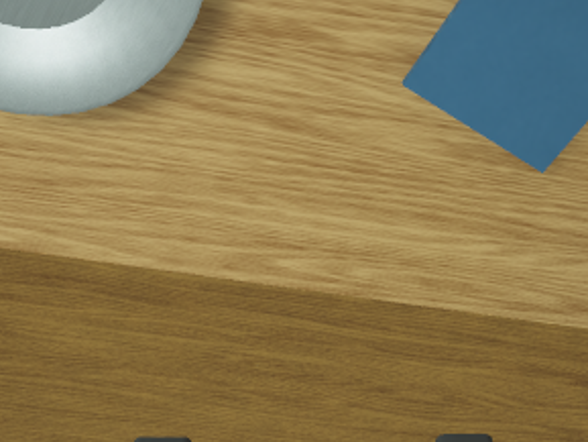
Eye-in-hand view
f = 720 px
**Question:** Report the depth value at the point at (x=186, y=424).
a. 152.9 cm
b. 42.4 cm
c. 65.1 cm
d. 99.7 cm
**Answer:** a. 152.9 cm

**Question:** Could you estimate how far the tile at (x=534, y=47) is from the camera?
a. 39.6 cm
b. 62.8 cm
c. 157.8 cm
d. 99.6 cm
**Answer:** a. 39.6 cm

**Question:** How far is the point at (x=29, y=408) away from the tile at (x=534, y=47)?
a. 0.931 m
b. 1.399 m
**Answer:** b. 1.399 m

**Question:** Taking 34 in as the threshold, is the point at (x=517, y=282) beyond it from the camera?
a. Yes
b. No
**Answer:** b. No

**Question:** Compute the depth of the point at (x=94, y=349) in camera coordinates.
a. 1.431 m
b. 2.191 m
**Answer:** a. 1.431 m

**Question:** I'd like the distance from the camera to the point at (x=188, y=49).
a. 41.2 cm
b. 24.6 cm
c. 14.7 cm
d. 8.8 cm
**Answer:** a. 41.2 cm

